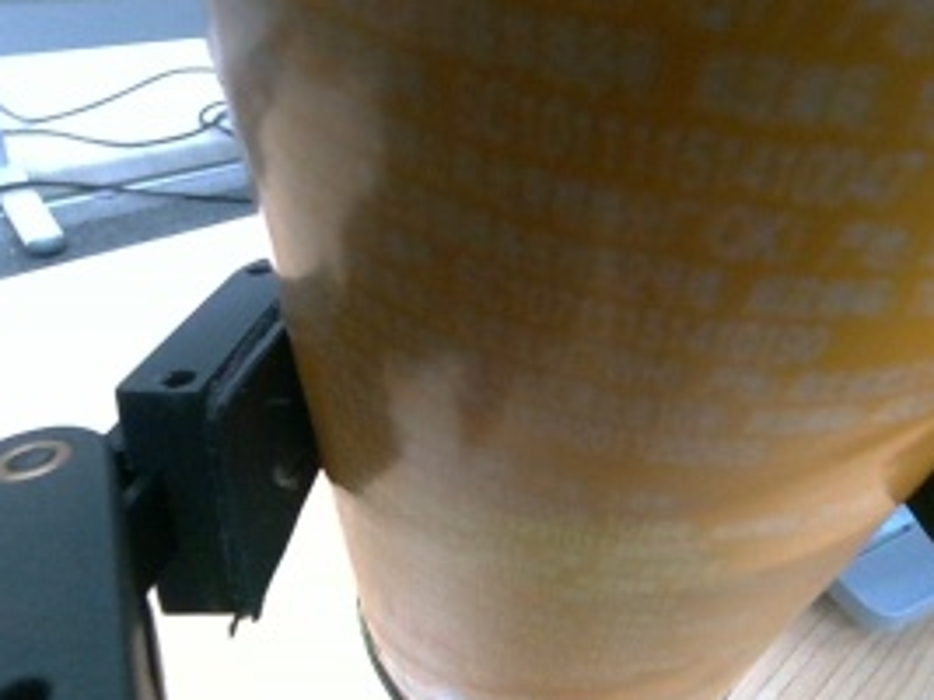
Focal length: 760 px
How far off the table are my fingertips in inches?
8.1 in

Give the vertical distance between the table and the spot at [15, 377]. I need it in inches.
0.0 in

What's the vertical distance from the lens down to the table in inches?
10.7 in

